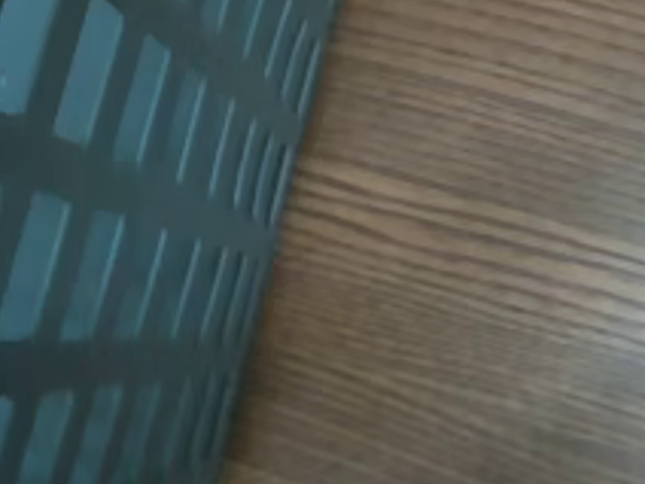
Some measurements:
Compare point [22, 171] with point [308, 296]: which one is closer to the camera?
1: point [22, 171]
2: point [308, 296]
1

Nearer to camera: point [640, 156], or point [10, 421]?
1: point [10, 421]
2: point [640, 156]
1

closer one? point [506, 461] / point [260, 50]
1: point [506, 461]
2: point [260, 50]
2

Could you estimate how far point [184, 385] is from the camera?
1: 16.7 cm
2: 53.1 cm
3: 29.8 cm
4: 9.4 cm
3

